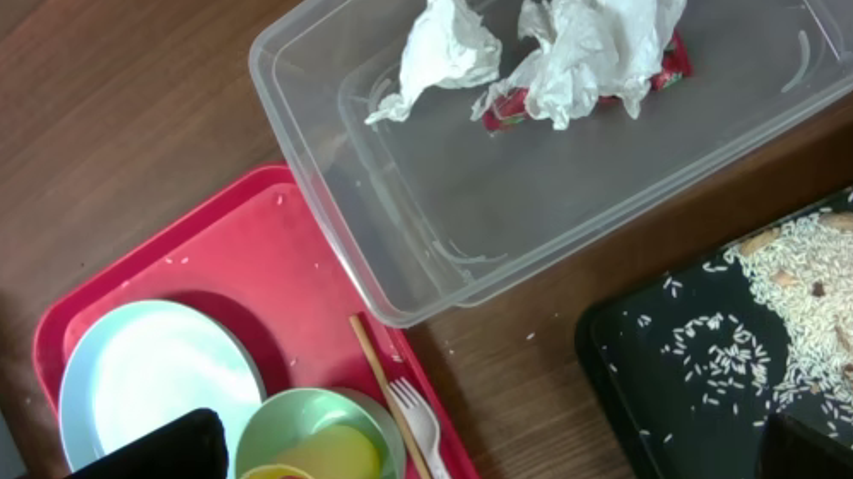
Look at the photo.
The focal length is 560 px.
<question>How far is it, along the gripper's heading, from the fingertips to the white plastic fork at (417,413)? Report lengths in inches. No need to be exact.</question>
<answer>Counting only the direction the gripper points, the white plastic fork at (417,413) is ahead of the jaw tips by 9 inches.</answer>
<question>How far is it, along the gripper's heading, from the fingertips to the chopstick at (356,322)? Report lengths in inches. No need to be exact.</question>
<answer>Counting only the direction the gripper points, the chopstick at (356,322) is ahead of the jaw tips by 10 inches.</answer>
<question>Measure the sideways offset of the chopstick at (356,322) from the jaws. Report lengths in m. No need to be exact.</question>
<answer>The side offset from the fingertips to the chopstick at (356,322) works out to 0.10 metres to the left.</answer>
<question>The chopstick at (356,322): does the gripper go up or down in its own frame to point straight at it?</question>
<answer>To aim directly at the chopstick at (356,322), the end effector must shift, in its own frame, down.</answer>
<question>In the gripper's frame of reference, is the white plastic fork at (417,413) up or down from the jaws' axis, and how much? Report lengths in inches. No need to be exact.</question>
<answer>The up/down offset of the white plastic fork at (417,413) from the tool axis, in the gripper's own frame, is 8 inches down.</answer>
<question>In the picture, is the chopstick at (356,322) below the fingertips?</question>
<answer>No.</answer>
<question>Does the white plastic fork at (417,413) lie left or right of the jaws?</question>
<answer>To line up with the white plastic fork at (417,413), the gripper must shift left.</answer>
